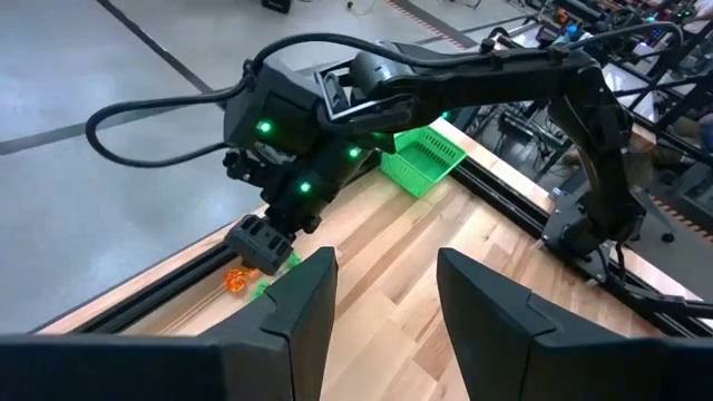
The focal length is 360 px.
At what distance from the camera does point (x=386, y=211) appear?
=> ~23.2 in
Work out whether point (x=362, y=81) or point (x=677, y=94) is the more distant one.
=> point (x=677, y=94)
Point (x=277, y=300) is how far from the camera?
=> ~2.8 in
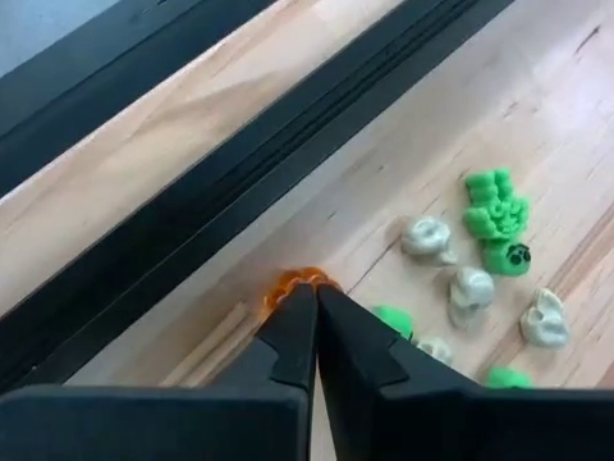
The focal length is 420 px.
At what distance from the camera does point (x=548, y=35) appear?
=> ~5.7 in
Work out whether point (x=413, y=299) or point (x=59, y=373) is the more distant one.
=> point (x=413, y=299)
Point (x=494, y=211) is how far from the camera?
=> ~5.2 in
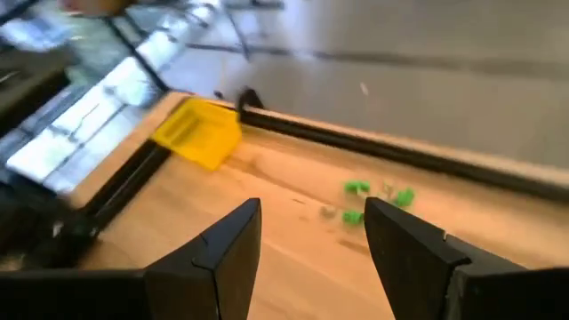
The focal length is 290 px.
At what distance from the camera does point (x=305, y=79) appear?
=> ~80.2 in
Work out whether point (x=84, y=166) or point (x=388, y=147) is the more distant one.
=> point (x=84, y=166)
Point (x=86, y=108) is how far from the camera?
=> ~109.3 in
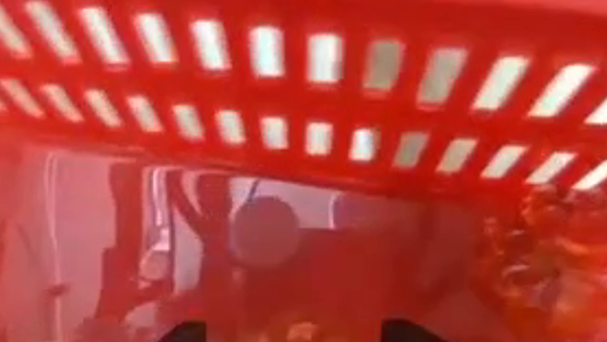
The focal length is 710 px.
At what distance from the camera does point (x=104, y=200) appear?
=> ~4.9 in
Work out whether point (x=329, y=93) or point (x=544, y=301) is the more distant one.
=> point (x=544, y=301)
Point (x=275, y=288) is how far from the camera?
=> ~4.8 in
